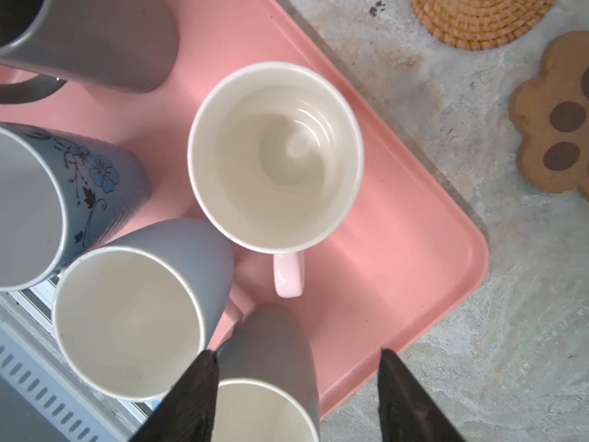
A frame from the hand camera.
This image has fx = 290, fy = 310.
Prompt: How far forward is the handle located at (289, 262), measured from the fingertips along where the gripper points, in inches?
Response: 2.6 in ahead.

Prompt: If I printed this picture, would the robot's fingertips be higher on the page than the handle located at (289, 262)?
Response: No.

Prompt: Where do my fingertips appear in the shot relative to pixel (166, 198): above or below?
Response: The fingertips appear below pixel (166, 198) in the shot.

